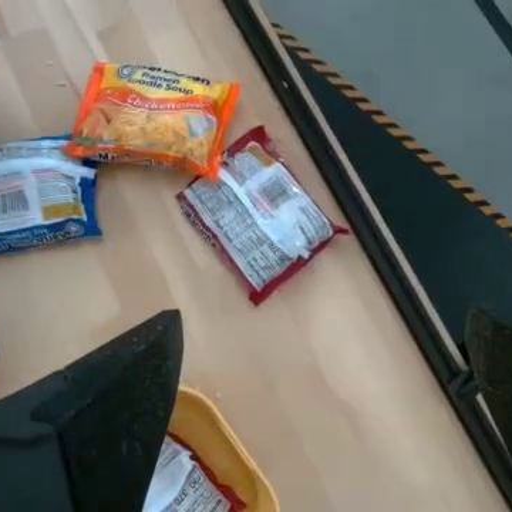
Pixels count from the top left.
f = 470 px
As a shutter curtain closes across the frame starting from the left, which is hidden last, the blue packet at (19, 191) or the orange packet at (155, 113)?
The orange packet
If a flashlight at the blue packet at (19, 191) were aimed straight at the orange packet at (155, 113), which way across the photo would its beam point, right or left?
Right
